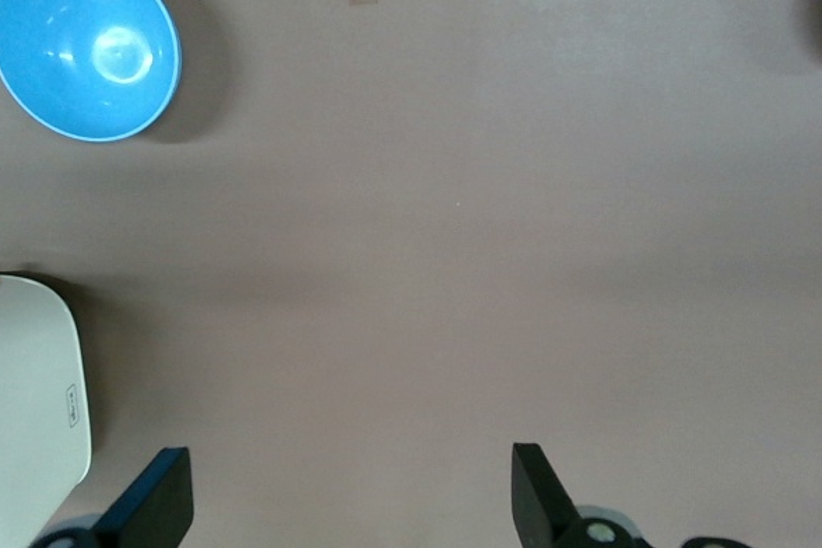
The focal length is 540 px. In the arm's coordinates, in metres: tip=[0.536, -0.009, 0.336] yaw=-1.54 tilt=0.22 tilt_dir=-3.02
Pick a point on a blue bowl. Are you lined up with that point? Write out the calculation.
Blue bowl: at (84, 41)
Going straight down, the gripper lands at: (368, 203)
Offset right in the image ≈ -0.228 m
Offset up in the image ≈ 0.144 m
Image right, in the arm's axes = (cos(yaw), sin(yaw)) = (cos(-1.54), sin(-1.54)) = (0.031, -1.000)
Image up, in the arm's axes = (-sin(yaw), cos(yaw)) = (1.000, 0.031)
Move = offset right × image right + offset up × image up = -0.228 × (0.031, -1.000) + 0.144 × (1.000, 0.031) = (0.137, 0.232) m
Target = tip + move = (0.536, -0.009) + (0.137, 0.232) = (0.673, 0.223) m
Distance to move = √(0.137² + 0.232²) = 0.269 m
Lined up (within 0.02 m)? 0.269 ≥ 0.02, so no
